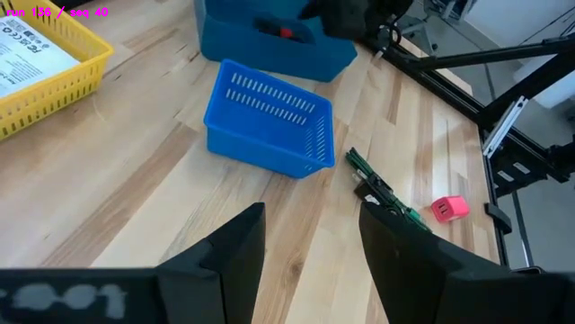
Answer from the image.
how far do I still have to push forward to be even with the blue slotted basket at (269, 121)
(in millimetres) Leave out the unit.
308

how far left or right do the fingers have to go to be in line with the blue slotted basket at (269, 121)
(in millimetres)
40 left

